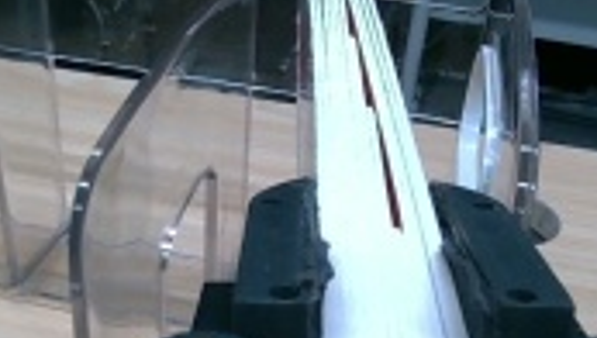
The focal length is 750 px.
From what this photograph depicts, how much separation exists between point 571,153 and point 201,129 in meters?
0.279

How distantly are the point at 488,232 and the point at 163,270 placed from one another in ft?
0.420

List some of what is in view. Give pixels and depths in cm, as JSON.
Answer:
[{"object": "thin white book", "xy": [391, 308], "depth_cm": 8.7}]

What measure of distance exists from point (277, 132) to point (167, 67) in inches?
9.88

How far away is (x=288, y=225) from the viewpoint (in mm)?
94

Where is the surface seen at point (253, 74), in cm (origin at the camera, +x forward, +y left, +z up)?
(26.6, 1.5, 3.3)

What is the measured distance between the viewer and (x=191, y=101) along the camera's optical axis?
202mm

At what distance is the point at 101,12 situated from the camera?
0.271 metres

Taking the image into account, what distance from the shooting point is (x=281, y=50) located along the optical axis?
10.33 inches

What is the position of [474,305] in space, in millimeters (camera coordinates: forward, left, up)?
(81, -19, -15)

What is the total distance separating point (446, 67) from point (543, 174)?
193 mm

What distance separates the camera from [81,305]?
0.149m

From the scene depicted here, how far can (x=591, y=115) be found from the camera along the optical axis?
6.745 feet

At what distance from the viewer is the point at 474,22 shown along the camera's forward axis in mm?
229

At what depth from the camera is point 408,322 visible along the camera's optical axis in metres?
0.085
